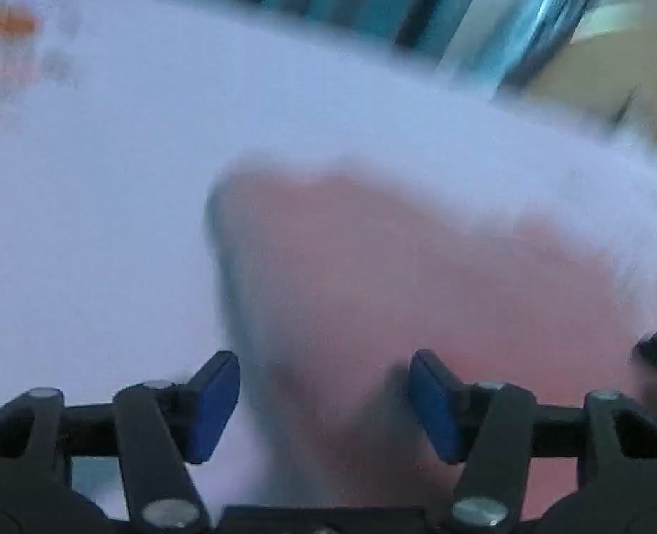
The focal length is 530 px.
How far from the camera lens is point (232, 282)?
0.690 feet

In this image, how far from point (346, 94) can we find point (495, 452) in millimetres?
358

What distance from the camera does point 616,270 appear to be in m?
0.359

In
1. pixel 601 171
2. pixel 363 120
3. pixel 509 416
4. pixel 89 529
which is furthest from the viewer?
pixel 601 171

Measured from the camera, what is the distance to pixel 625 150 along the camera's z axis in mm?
626

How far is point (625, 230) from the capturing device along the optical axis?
42.7 centimetres

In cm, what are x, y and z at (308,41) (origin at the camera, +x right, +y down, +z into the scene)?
(-1.8, -20.9, 45.6)

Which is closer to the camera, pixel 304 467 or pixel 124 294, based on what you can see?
pixel 304 467

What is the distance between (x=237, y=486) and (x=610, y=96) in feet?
5.973

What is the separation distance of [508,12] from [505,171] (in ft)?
3.997

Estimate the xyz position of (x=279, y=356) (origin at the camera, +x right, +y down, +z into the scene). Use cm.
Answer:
(-1.7, 3.0, 17.6)

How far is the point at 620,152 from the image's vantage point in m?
0.610

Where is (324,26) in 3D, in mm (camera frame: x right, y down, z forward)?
(-11, -619, 1251)

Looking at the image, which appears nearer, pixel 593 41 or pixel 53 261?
pixel 53 261

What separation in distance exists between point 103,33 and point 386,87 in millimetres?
242

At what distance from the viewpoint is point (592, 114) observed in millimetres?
1575

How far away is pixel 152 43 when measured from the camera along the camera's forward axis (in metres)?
0.343

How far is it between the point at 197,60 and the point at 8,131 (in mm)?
165

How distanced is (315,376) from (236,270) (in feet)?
0.205

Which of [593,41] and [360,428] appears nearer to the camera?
[360,428]

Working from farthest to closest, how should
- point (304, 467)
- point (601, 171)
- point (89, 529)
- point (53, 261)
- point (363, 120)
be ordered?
point (601, 171) → point (363, 120) → point (53, 261) → point (304, 467) → point (89, 529)

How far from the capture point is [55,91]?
0.840 feet

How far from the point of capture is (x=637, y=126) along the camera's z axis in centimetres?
152.7
